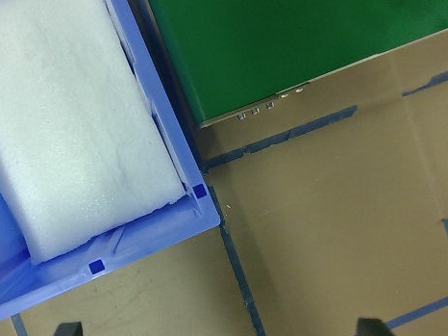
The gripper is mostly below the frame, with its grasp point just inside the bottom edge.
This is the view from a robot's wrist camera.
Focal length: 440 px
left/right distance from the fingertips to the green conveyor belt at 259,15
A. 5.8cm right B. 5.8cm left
A

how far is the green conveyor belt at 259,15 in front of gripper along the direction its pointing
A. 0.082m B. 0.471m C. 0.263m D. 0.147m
C

